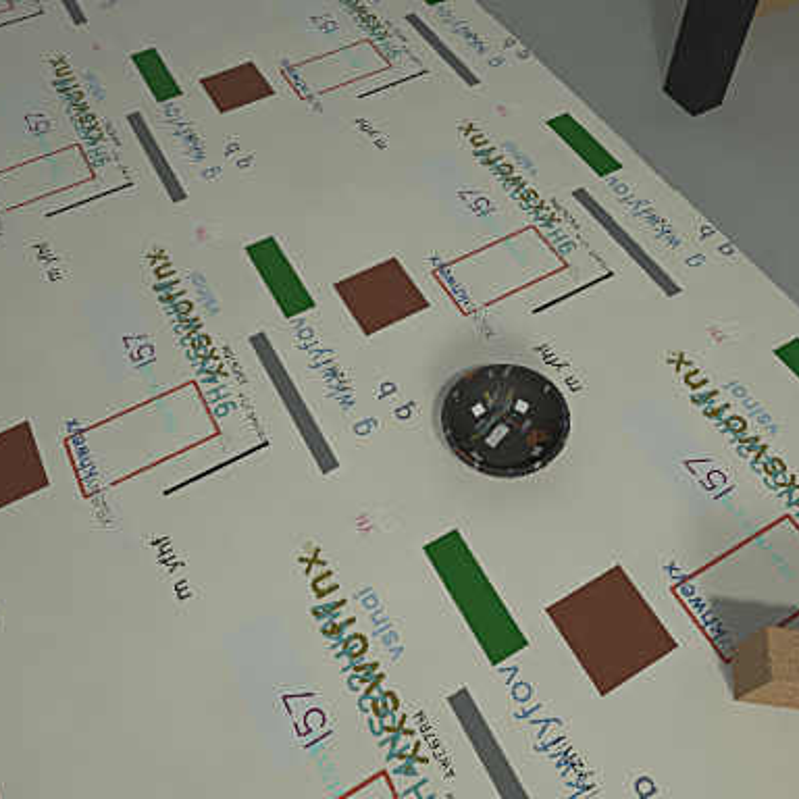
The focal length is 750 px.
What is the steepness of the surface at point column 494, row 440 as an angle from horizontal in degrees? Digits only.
0
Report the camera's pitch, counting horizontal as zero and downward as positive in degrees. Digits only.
59
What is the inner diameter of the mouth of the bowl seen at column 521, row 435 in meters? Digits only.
0.07
